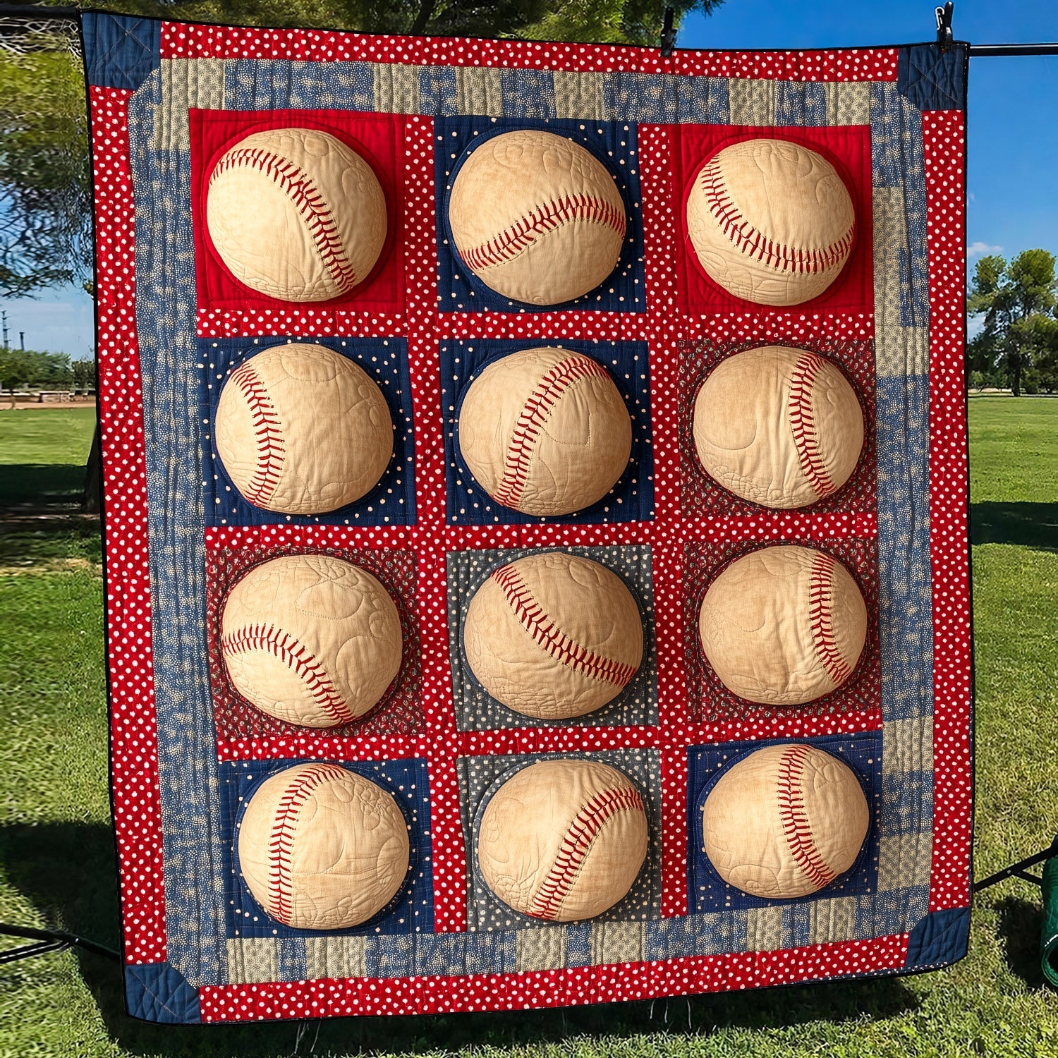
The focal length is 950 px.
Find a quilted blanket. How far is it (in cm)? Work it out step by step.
Pixel: (528, 518)
Edges: (491, 44), (565, 999)
Span in the image = √((565 − 491)² + (999 − 44)²) = 958 px
Actual span ≈ 165.0 cm
Depth = focal length × actual span ÷ span in the image = 950 × 165.0 ÷ 958 = 163.6 cm
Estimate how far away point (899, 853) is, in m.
1.772
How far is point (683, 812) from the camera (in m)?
1.715
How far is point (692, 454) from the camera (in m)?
1.678
